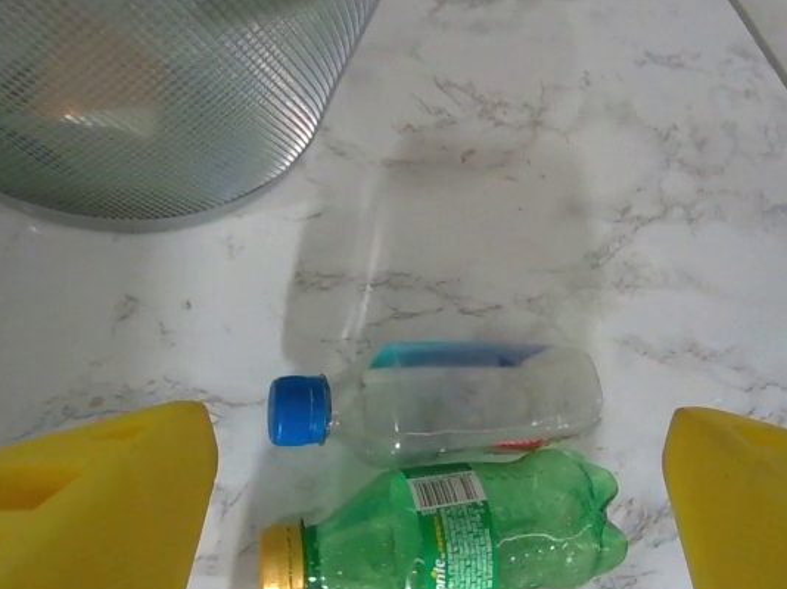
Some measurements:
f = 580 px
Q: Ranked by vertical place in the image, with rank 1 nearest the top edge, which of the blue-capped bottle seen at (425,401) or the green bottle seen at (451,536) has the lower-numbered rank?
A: the blue-capped bottle
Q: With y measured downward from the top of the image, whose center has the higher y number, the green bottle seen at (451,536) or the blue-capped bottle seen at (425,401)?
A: the green bottle
